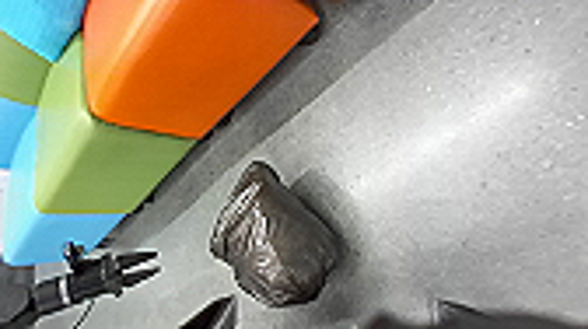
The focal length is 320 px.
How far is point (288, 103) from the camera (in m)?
0.98
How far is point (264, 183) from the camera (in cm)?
74.3
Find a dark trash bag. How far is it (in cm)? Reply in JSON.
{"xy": [271, 243], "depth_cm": 66.2}
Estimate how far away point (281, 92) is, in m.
1.00
